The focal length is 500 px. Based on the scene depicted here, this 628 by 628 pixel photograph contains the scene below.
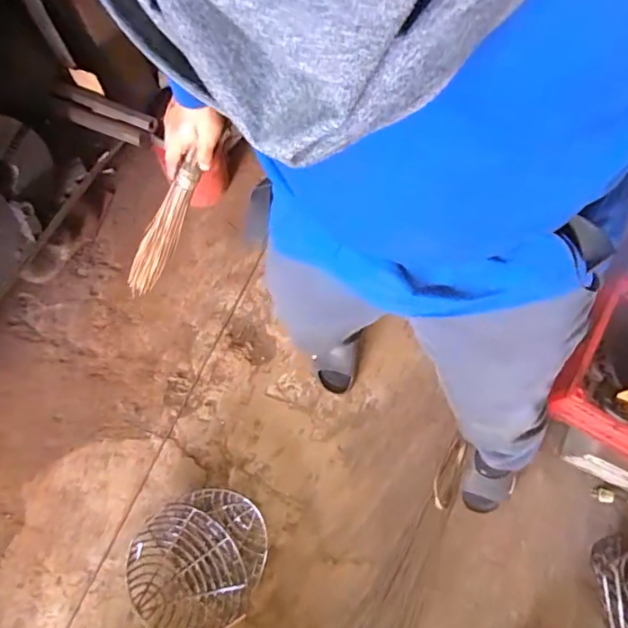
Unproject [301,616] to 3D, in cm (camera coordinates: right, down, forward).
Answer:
(-2.8, 67.0, 110.8)

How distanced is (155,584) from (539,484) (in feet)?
2.99

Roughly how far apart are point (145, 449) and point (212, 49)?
3.789 feet

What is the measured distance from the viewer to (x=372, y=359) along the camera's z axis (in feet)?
4.20

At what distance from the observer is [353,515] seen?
118.9 centimetres

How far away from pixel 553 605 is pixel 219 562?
29.33 inches

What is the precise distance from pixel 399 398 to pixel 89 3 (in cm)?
111.0

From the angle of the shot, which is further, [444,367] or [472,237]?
[444,367]

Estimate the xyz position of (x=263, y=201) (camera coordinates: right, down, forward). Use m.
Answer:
(-0.142, -0.308, 1.377)

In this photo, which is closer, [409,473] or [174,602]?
[174,602]

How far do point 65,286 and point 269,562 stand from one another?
2.822ft

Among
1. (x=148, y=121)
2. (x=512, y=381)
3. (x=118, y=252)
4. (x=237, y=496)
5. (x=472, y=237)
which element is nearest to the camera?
(x=472, y=237)

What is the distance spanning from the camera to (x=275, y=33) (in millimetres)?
159

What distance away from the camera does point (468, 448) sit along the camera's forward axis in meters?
1.19

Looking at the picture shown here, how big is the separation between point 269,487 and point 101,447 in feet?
1.38

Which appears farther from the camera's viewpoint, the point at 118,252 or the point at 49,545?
the point at 118,252

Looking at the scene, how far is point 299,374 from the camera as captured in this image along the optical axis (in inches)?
49.45

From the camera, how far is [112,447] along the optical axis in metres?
1.20

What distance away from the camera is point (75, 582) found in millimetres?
1105

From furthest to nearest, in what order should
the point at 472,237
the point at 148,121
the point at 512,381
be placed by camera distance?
the point at 148,121, the point at 512,381, the point at 472,237

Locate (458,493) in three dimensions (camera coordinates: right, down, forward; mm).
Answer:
(340, 425, 1196)

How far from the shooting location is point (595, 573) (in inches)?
44.08

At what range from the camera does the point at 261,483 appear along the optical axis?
3.875 feet
